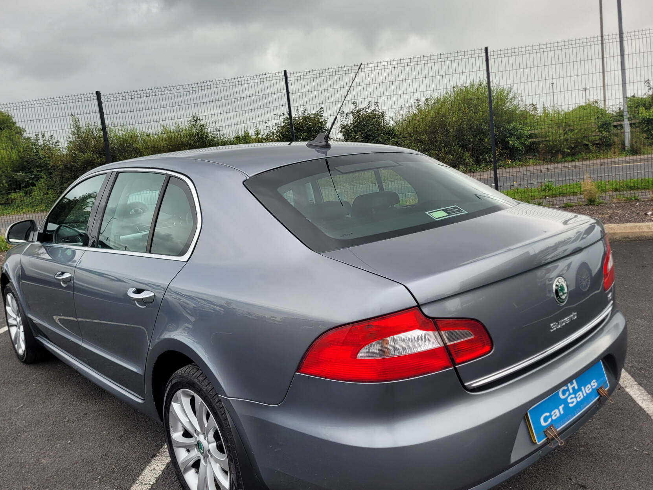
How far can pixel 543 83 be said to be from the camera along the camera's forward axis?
831 cm

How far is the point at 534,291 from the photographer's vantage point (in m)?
1.88

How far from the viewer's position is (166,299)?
2351 mm

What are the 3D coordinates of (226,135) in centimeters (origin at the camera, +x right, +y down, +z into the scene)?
(-166, -181, 905)

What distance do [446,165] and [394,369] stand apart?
175 centimetres

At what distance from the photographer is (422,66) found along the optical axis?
28.2 feet

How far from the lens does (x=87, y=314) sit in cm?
306

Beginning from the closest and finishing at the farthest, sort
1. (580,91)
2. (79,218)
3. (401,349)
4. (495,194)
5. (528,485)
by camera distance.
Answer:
(401,349) → (528,485) → (495,194) → (79,218) → (580,91)

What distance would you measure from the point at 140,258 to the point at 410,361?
1.56 meters

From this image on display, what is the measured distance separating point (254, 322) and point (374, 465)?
0.62 meters

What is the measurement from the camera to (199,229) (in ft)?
7.84

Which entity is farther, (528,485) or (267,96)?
(267,96)

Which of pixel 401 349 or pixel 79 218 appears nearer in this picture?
pixel 401 349

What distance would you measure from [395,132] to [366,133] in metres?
0.51

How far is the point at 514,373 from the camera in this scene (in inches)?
73.4

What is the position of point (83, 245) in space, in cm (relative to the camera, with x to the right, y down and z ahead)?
(-144, 0, 325)

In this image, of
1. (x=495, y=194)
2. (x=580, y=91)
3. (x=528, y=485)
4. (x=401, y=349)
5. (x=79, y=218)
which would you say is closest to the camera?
(x=401, y=349)

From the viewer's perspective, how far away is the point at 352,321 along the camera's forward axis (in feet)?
5.59

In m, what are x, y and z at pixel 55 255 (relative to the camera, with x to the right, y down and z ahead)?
(-1.73, 0.07, 3.51)

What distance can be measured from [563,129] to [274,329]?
8637mm

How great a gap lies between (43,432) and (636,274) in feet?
16.8

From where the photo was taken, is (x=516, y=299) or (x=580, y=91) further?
(x=580, y=91)

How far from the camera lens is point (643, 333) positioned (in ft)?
12.7
